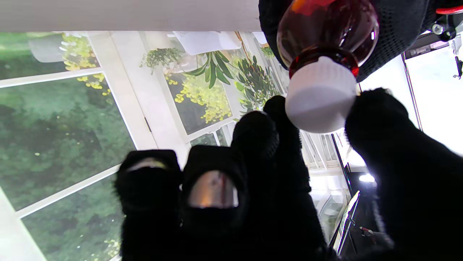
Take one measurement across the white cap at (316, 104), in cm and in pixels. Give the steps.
Physical size: about 3.4 cm
Endpoints: (306, 130), (334, 61)
Apparent size = sqrt((334 - 306)^2 + (130 - 61)^2) = 74 px
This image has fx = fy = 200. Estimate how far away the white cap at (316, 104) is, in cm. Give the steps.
Distance from the camera = focal length * physical size / apparent size = 200 * 3.4 / 74 = 9.2 cm
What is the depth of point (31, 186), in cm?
33.0
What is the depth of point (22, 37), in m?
0.341
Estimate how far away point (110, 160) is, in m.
0.418
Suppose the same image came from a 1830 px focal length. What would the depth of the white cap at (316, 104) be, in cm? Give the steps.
Distance from the camera = focal length * physical size / apparent size = 1830 * 3.4 / 74 = 84.1 cm
